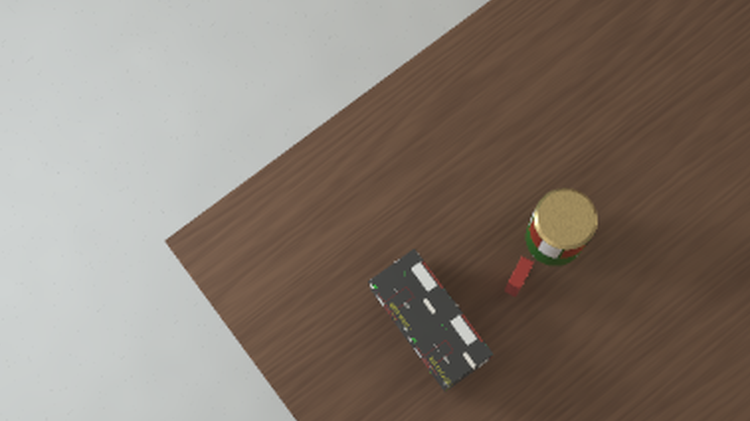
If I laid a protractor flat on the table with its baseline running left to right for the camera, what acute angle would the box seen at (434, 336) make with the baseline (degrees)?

55°

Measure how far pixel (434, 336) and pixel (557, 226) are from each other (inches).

7.6 inches

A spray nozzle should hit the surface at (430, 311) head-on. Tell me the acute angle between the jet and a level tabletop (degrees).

90°

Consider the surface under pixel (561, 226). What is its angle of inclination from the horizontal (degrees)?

0°

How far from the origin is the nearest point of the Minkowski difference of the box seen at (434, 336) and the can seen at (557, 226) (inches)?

4.8 inches

